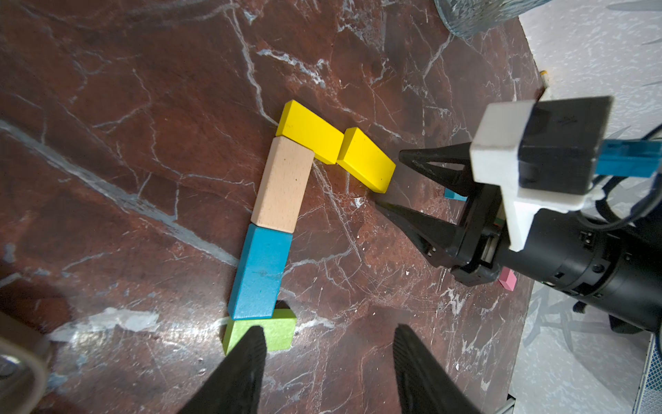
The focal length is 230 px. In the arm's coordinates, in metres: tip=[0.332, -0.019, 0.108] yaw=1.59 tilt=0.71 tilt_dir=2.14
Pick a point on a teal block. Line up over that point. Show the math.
Teal block: pixel (259, 273)
Where the gripper would land: (260, 272)
Error right in the picture ≈ 0.000 m
Error up in the picture ≈ -0.001 m
Picture right, in the arm's axes = (cos(yaw), sin(yaw)) = (cos(1.59), sin(1.59)) = (-0.019, 1.000)
Picture up, in the arm's axes = (-sin(yaw), cos(yaw)) = (-1.000, -0.019)
Move = error right × picture right + error up × picture up = 0.000 × (-0.019, 1.000) + (-0.001) × (-1.000, -0.019) = (0.001, 0.000) m
Goal = tip + move = (0.332, -0.019) + (0.001, 0.000) = (0.333, -0.019) m
Length of the move = √(0.001² + 0.000²) = 0.001 m
Lined up already (within 0.02 m)? 0.001 < 0.02, so yes
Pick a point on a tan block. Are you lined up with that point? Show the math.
Tan block: pixel (283, 186)
Where the gripper would land: (260, 272)
Error right in the picture ≈ 0.018 m
Error up in the picture ≈ 0.055 m
Picture right, in the arm's axes = (cos(yaw), sin(yaw)) = (cos(1.59), sin(1.59)) = (-0.019, 1.000)
Picture up, in the arm's axes = (-sin(yaw), cos(yaw)) = (-1.000, -0.019)
Move = error right × picture right + error up × picture up = 0.018 × (-0.019, 1.000) + 0.055 × (-1.000, -0.019) = (-0.055, 0.017) m
Goal = tip + move = (0.332, -0.019) + (-0.055, 0.017) = (0.277, -0.002) m
Length of the move = √((-0.055)² + 0.017²) = 0.058 m
Lined up (within 0.02 m)? 0.058 ≥ 0.02, so no
